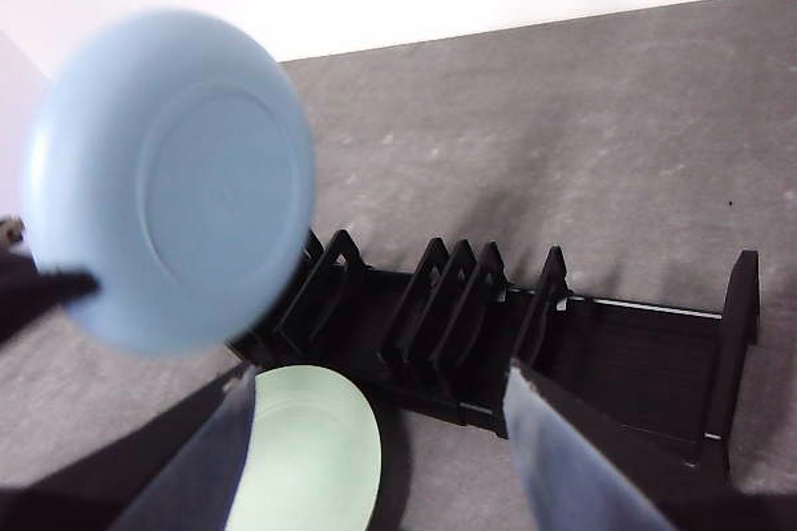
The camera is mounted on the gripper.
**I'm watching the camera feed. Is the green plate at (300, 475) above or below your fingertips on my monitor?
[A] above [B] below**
B

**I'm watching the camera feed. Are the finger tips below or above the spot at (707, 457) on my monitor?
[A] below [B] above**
B

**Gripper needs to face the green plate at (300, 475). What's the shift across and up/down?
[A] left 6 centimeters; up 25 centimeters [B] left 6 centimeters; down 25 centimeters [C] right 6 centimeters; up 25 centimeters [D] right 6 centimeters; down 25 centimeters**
B

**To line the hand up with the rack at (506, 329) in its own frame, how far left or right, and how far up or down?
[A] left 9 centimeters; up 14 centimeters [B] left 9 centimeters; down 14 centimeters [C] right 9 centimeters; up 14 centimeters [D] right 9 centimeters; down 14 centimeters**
D

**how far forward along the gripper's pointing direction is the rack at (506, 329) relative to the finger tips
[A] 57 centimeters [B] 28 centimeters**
B

